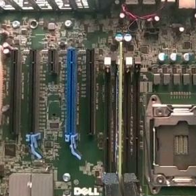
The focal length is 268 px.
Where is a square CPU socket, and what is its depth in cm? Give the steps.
Position in the image: (182, 145)
Edge pixels: (176, 105), (184, 186)
Size in the image = √((184 - 176)² + (186 - 105)²) = 81 px
Actual size ≈ 8.4 cm
Distance from the camera = focal length · actual size / size in the image = 268 · 8.4 / 81 = 27.8 cm
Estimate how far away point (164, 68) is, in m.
0.286
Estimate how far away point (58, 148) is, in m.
0.285
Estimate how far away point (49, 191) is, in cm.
27.7
